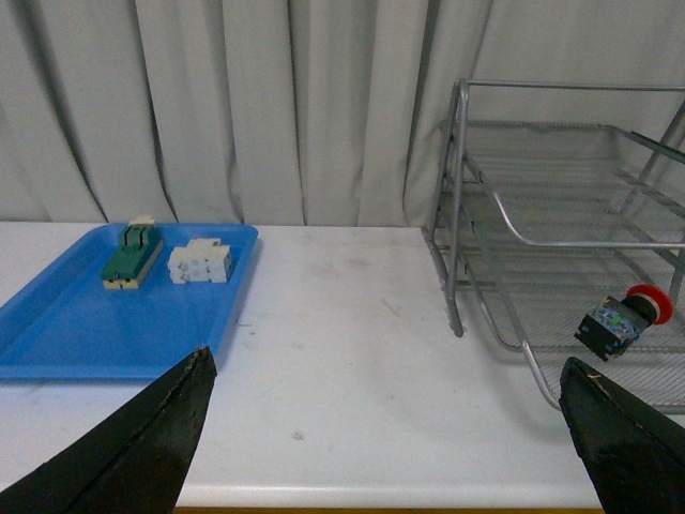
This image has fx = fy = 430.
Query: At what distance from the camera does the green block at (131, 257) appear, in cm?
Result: 58.6 cm
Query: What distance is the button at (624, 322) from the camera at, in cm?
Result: 34.8 cm
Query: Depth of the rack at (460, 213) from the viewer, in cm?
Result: 50.9 cm
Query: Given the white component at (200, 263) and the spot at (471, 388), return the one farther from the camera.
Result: the white component at (200, 263)
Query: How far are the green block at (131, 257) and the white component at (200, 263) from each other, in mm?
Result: 104 mm
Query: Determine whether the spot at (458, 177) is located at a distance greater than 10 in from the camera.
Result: yes
